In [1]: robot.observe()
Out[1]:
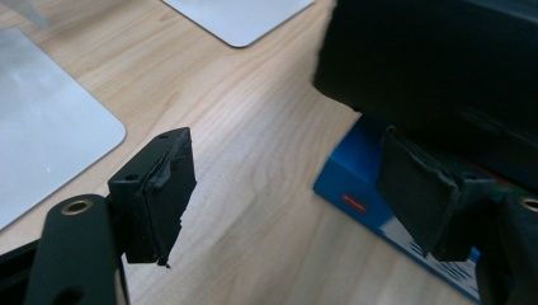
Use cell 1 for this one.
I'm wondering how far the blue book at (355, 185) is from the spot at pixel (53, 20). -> 230mm
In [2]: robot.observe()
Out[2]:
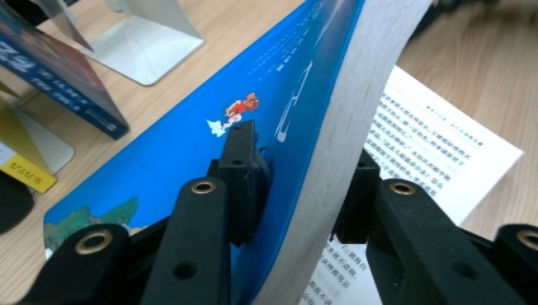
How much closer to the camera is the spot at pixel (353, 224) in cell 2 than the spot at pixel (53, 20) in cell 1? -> 108mm
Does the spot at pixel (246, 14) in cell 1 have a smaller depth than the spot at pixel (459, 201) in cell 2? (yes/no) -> no
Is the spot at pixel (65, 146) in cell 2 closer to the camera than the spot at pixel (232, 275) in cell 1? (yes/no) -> no
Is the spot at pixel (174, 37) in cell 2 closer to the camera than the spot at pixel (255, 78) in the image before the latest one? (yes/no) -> no
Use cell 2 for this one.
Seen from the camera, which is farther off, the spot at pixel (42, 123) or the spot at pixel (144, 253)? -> the spot at pixel (42, 123)
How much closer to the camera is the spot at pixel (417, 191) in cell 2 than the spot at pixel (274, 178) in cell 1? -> 67mm
